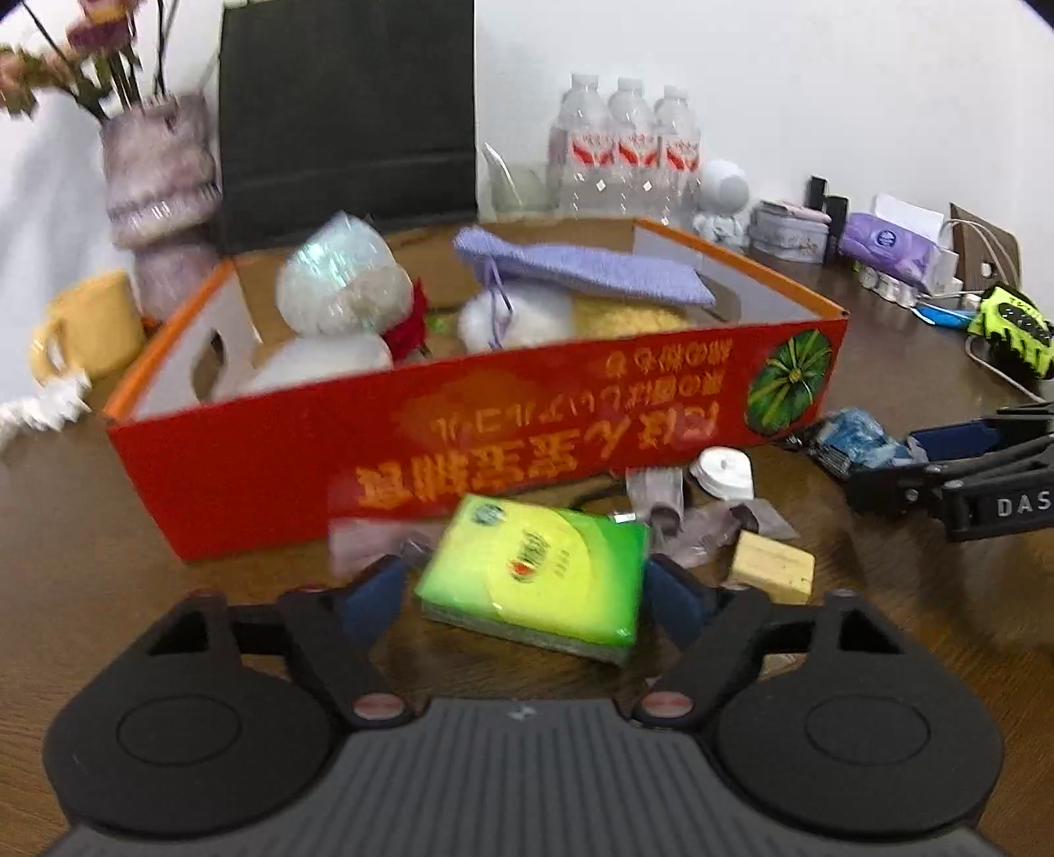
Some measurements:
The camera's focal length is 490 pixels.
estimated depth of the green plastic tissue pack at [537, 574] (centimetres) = 14
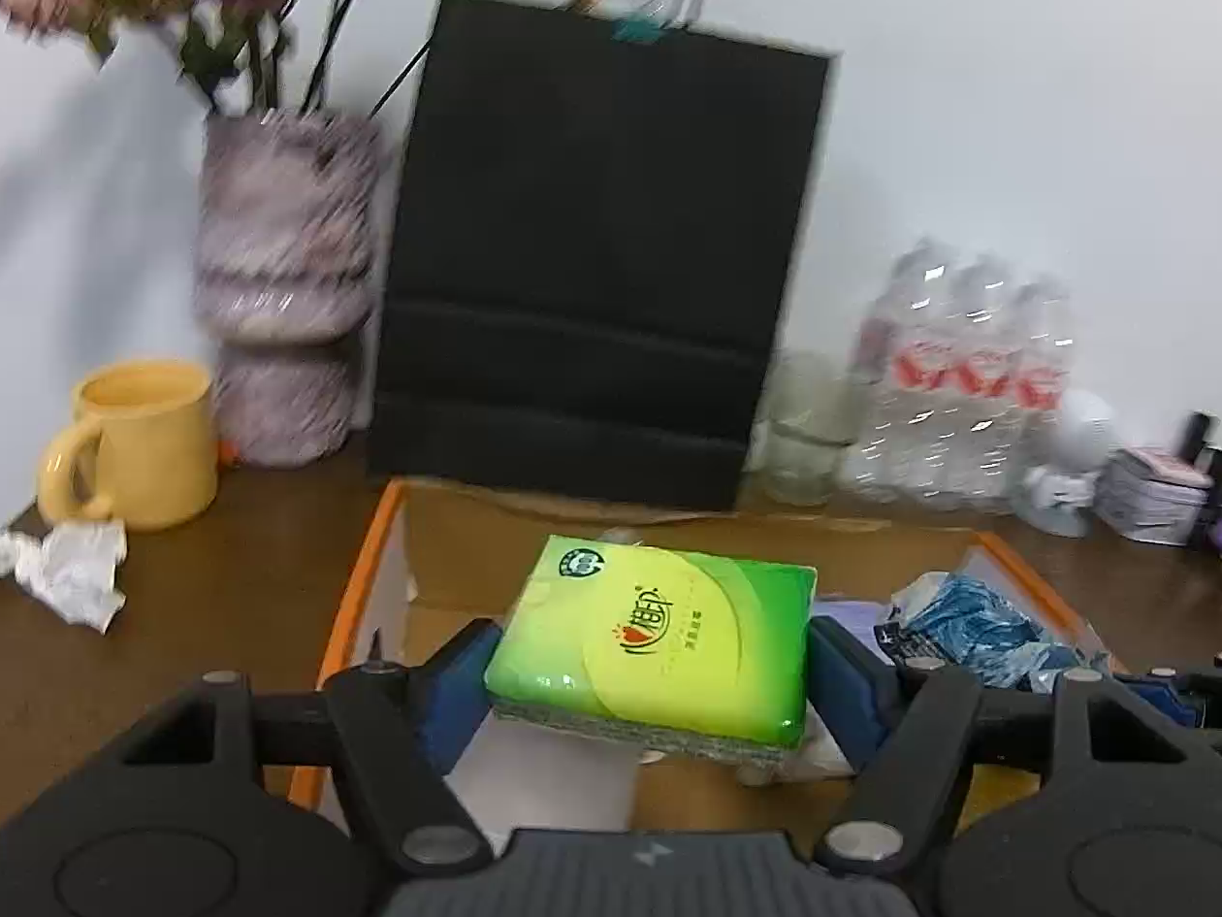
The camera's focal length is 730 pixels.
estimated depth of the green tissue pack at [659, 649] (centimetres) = 14
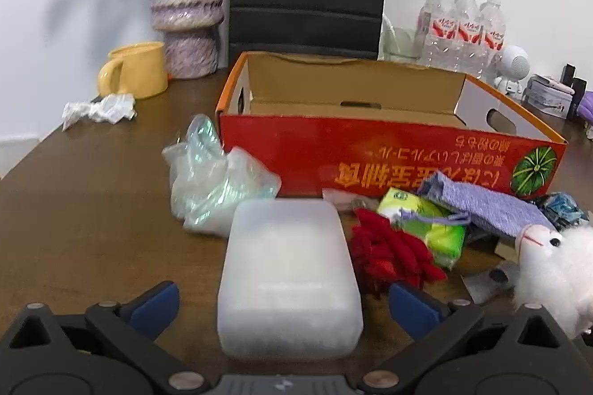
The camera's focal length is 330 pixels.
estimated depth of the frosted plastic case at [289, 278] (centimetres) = 15
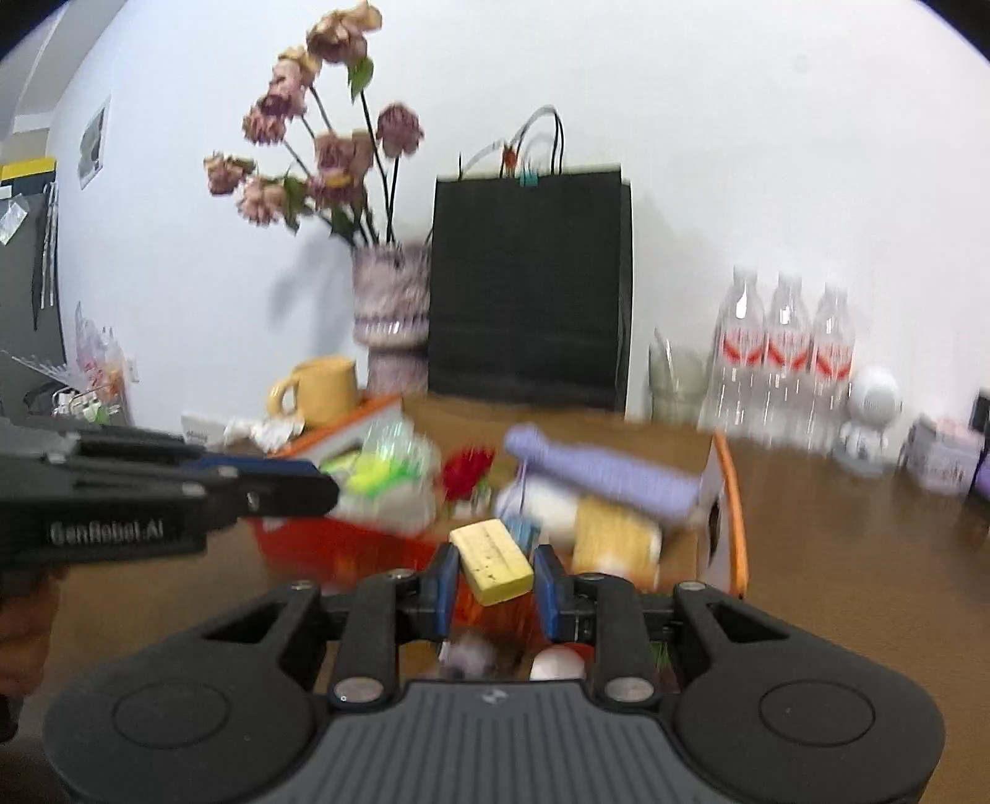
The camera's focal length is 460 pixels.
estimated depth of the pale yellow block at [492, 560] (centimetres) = 15
